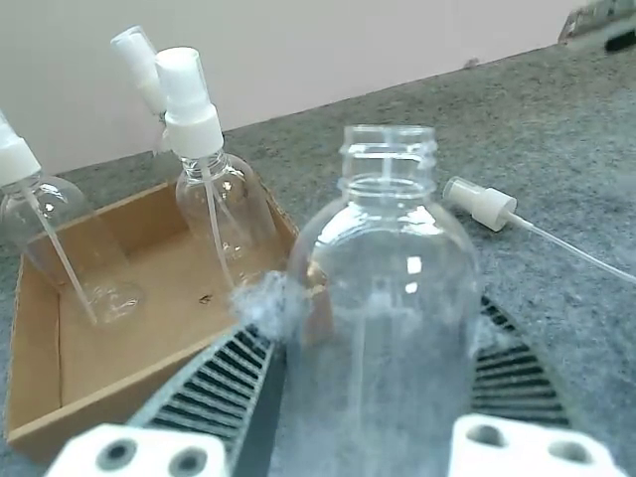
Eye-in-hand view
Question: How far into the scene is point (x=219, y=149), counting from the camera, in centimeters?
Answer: 20.0 centimeters

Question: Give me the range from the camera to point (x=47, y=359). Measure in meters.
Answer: 0.250 meters

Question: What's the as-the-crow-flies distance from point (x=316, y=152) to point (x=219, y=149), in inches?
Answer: 7.6 inches

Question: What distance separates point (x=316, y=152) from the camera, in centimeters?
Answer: 38.4 centimeters

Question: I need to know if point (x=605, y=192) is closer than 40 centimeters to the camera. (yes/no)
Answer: Yes

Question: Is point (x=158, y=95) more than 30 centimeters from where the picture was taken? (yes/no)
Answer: No

